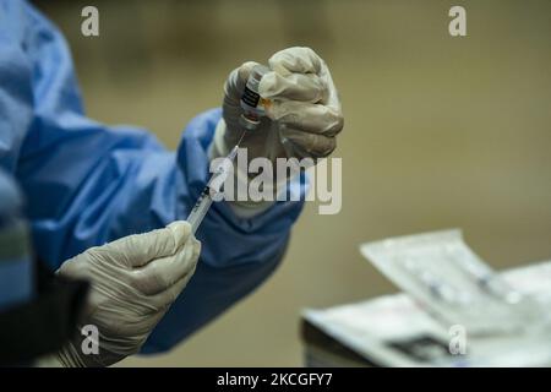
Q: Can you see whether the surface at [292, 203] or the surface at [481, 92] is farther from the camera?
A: surface at [481, 92]
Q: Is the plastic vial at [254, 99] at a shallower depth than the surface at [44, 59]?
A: Yes.
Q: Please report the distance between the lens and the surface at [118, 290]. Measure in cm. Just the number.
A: 77.4
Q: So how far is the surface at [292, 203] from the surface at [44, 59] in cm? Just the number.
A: 33.6
